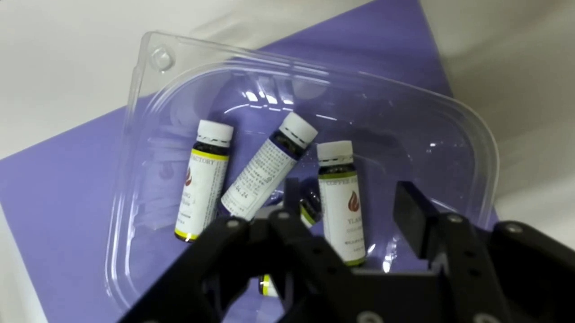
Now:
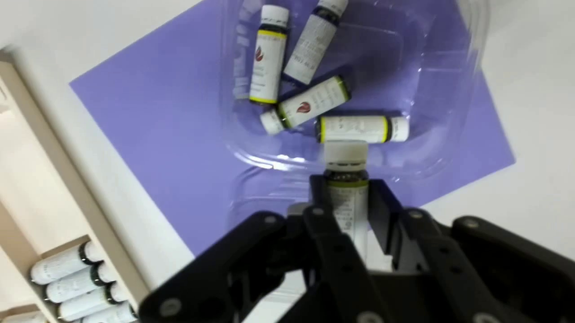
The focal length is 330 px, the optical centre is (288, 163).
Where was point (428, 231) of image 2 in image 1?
on the gripper
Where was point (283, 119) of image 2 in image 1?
hidden
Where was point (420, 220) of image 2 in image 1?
on the gripper
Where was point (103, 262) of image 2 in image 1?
out of view
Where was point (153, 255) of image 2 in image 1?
out of view
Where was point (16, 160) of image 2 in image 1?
out of view
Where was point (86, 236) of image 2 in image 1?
out of view
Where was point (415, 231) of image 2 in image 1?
on the gripper
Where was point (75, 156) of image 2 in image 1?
out of view
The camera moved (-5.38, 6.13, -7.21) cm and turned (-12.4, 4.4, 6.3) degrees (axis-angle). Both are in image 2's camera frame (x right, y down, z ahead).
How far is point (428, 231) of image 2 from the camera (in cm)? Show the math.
In image 1: it moves with the camera, so can't triangulate
Depth ≈ 11.5 cm
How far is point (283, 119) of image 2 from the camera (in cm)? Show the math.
In image 1: hidden, so can't triangulate
Depth ≈ 28.0 cm
